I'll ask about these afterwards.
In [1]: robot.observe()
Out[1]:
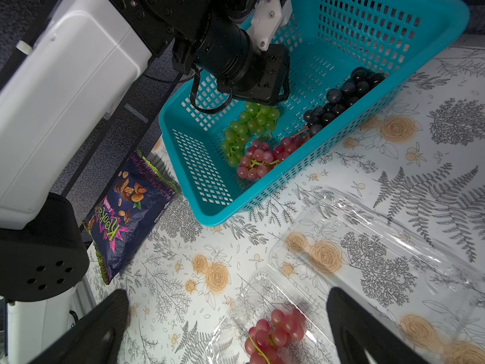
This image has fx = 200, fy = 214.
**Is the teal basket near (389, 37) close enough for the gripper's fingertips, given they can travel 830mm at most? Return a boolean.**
True

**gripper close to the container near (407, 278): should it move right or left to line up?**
Right

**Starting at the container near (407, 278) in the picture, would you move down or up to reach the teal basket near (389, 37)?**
Up

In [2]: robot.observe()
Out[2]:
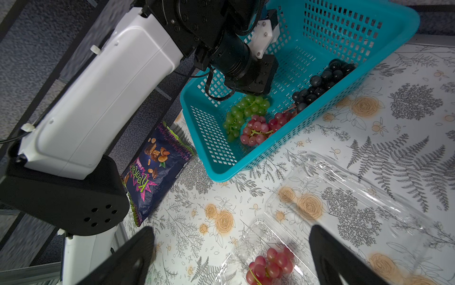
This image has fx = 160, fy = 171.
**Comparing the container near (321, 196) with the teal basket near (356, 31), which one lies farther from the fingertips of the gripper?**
The teal basket

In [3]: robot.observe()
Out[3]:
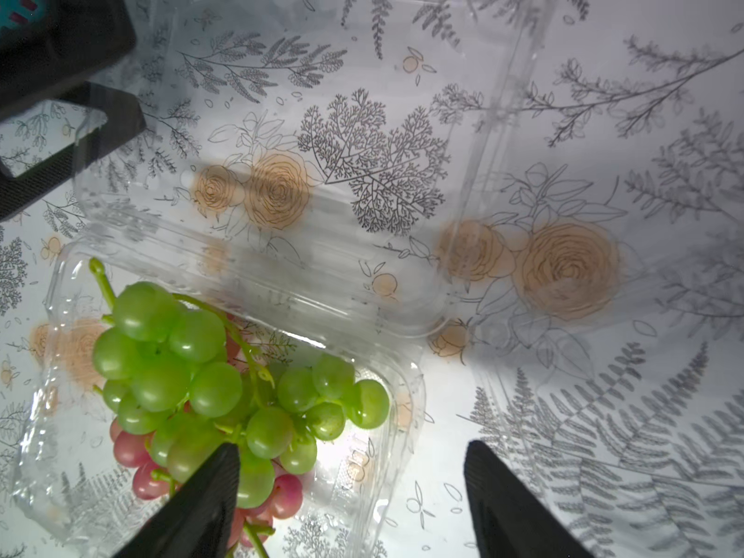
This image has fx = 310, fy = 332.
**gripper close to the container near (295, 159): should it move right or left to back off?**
Right

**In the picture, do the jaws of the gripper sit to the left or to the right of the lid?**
Right

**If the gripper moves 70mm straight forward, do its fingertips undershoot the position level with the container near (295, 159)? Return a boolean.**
True

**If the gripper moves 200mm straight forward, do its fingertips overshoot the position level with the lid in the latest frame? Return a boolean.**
True

